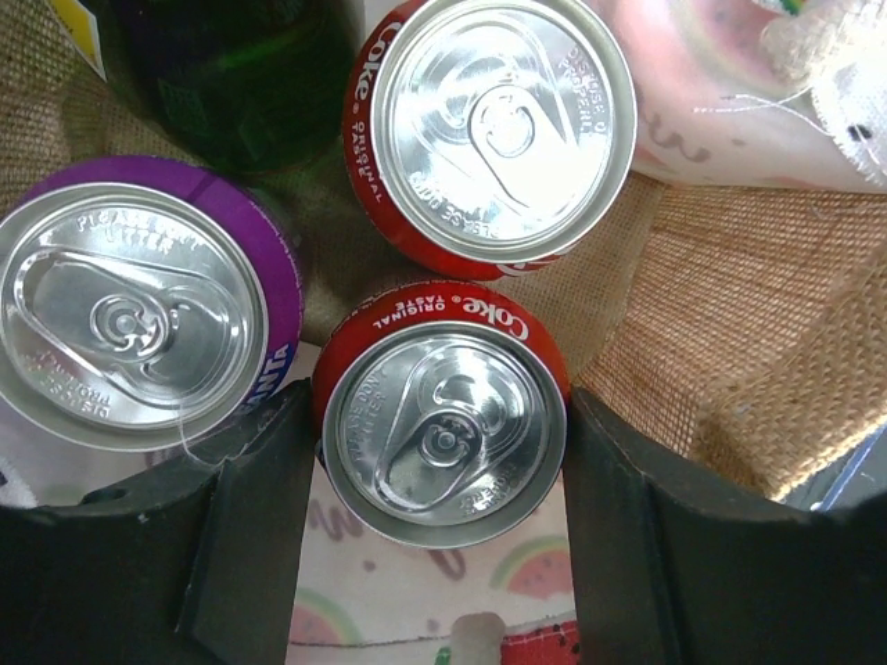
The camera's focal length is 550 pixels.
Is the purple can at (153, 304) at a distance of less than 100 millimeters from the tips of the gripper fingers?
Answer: yes
